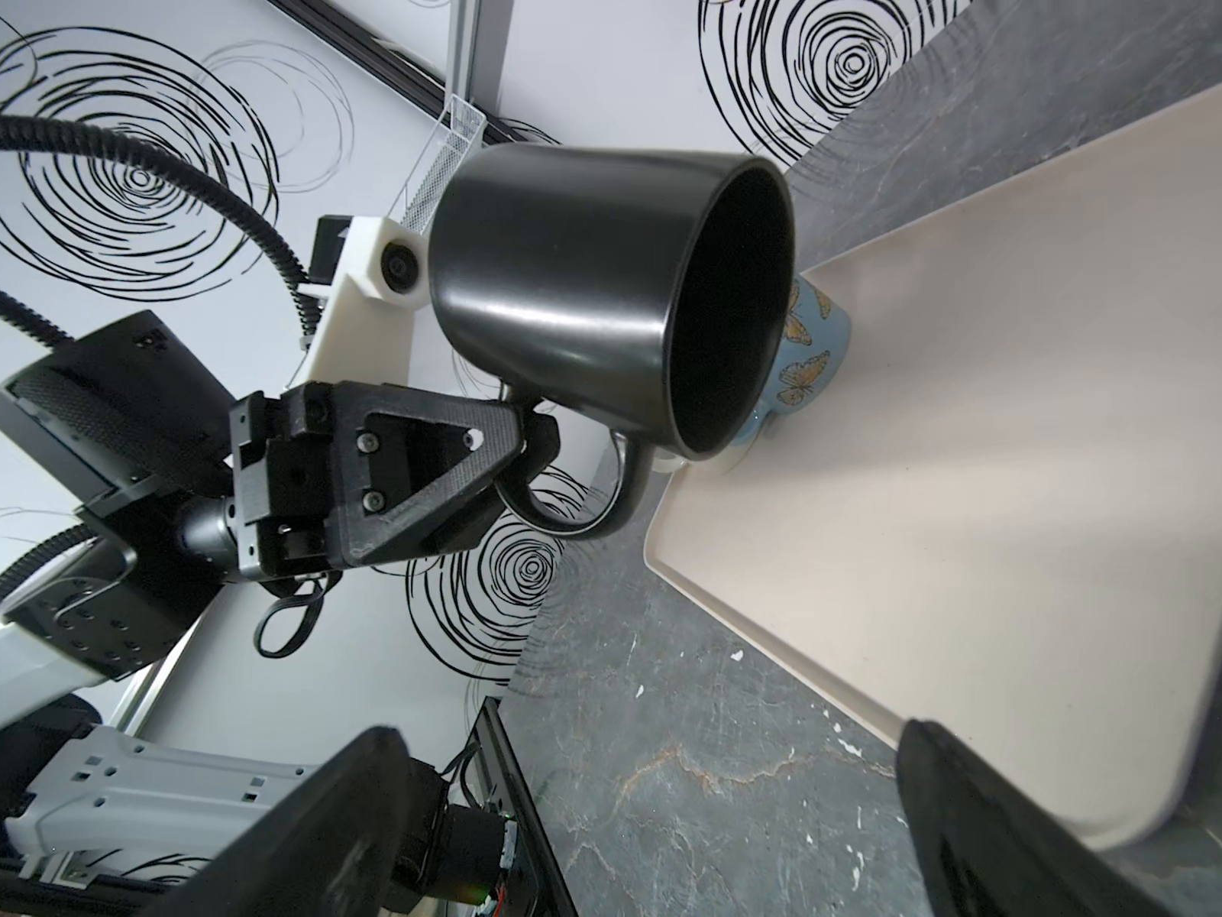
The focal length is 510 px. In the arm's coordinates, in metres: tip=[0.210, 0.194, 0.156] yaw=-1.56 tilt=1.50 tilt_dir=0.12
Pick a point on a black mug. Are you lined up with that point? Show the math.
Black mug: pixel (614, 265)
Where the gripper would land if it went straight down: (1095, 904)
Gap right in the image ≈ 0.044 m (as if seen from straight overhead; perspective puts the point's pixel left of the landing spot)
Gap up in the image ≈ 0.091 m
Image right, in the arm's axes = (cos(yaw), sin(yaw)) = (cos(-1.56), sin(-1.56)) = (0.011, -1.000)
Image up, in the arm's axes = (-sin(yaw), cos(yaw)) = (1.000, 0.011)
Move = gap right × image right + gap up × image up = 0.044 × (0.011, -1.000) + 0.091 × (1.000, 0.011) = (0.091, -0.043) m
New position = tip + move = (0.210, 0.194) + (0.091, -0.043) = (0.301, 0.151) m
Length of the move = √(0.091² + (-0.043)²) = 0.101 m
Lined up (within 0.02 m)? 0.101 ≥ 0.02, so no
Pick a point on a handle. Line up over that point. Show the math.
Handle: pixel (634, 453)
Where the gripper would land if it went straight down: (1095, 904)
Gap right in the image ≈ 0.000 m
Gap up in the image ≈ 0.087 m
Image right, in the arm's axes = (cos(yaw), sin(yaw)) = (cos(-1.56), sin(-1.56)) = (0.011, -1.000)
Image up, in the arm's axes = (-sin(yaw), cos(yaw)) = (1.000, 0.011)
Move = gap right × image right + gap up × image up = 0.000 × (0.011, -1.000) + 0.087 × (1.000, 0.011) = (0.087, 0.001) m
New position = tip + move = (0.210, 0.194) + (0.087, 0.001) = (0.297, 0.195) m
Length of the move = √(0.087² + 0.001²) = 0.087 m
Already lined up (within 0.02 m)? 0.087 ≥ 0.02, so no
